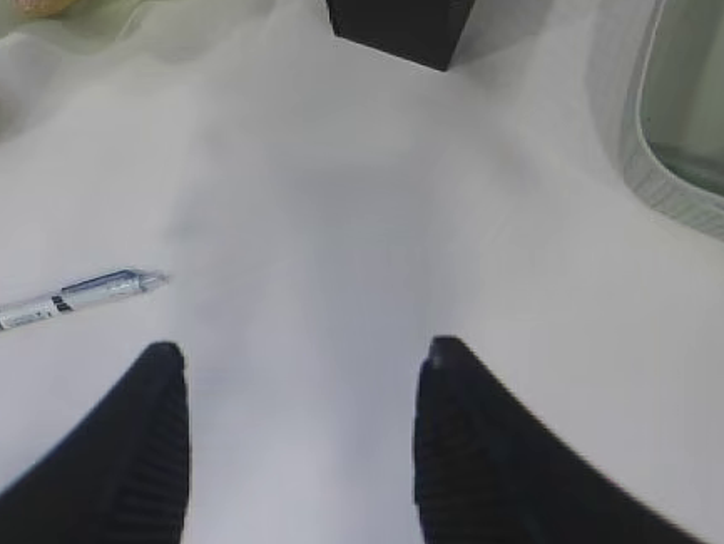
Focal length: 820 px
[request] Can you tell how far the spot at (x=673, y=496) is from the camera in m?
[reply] 0.427 m from the camera.
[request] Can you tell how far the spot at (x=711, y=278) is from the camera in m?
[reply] 0.441 m from the camera.
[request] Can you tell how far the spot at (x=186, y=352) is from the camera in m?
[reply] 0.458 m from the camera.
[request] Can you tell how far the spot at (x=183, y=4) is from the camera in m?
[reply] 0.493 m from the camera.
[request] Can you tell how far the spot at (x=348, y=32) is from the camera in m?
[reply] 0.470 m from the camera.
